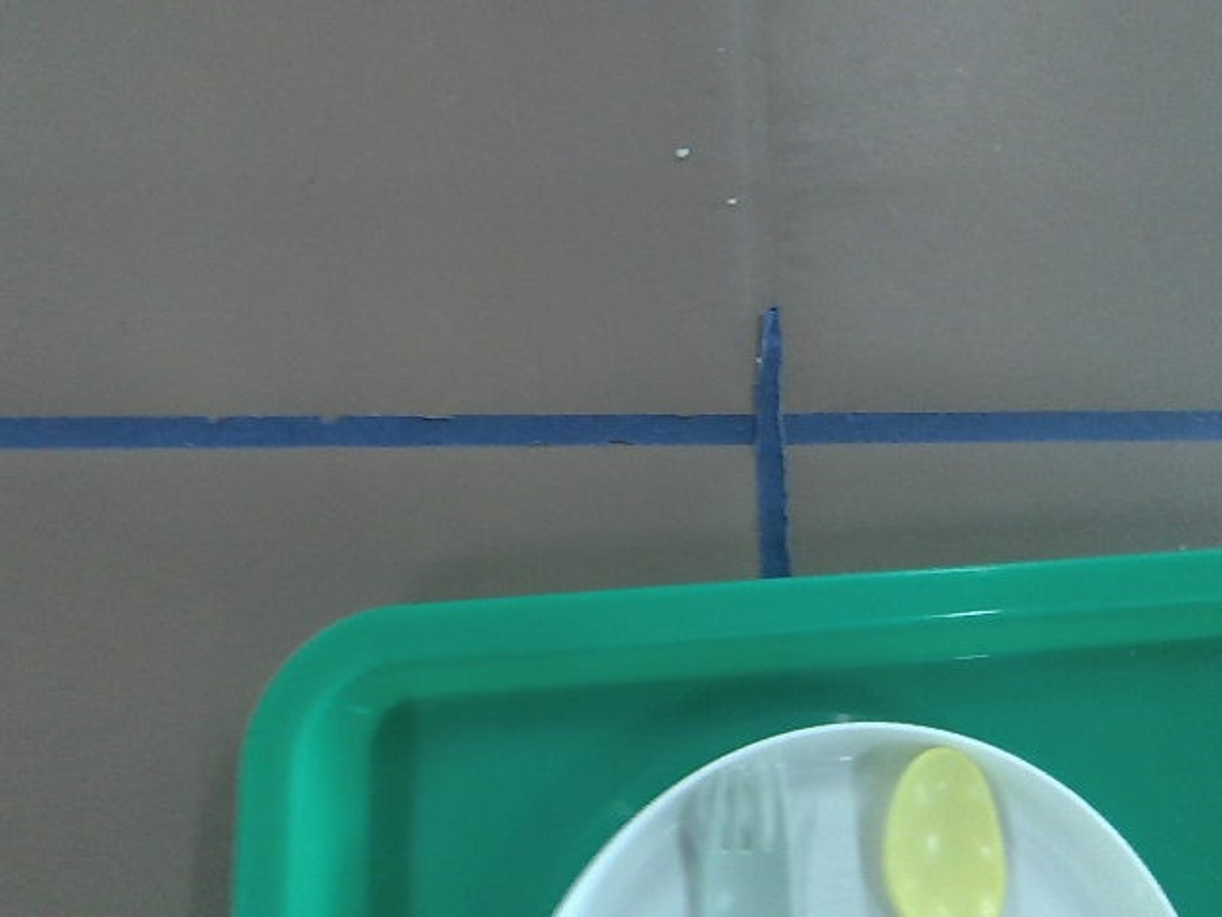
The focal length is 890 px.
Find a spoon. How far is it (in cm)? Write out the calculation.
Location: (944, 858)
Edge pixels: (884, 831), (999, 831)
Apparent span = 999 − 884 = 115 px
True span ≈ 3.1 cm
Depth = focal length × true span / apparent span = 890 × 3.1 / 115 = 24.0 cm
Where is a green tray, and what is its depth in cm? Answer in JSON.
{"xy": [443, 759], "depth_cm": 24.4}
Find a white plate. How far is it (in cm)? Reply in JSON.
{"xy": [1075, 868], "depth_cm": 24.0}
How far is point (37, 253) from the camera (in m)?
0.269
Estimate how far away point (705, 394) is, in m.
0.276
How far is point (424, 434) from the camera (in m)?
0.267
